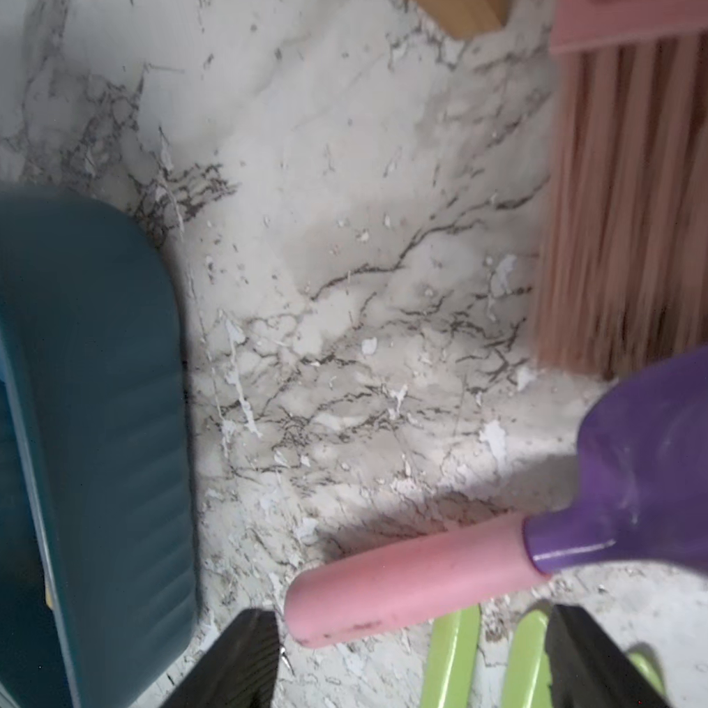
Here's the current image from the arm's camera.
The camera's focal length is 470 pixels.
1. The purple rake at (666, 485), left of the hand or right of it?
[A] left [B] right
B
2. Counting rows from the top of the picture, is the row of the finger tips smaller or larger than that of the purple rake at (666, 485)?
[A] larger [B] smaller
A
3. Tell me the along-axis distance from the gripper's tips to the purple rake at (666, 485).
0.8 cm
